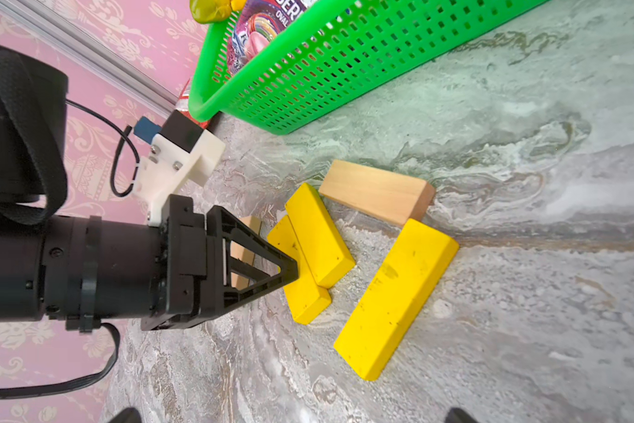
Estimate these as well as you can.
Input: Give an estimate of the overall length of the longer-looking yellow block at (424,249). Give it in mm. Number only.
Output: 89
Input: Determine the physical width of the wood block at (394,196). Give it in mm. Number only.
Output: 31
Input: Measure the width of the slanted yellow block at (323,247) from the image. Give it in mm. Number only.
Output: 33
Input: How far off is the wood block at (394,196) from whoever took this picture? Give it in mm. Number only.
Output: 203
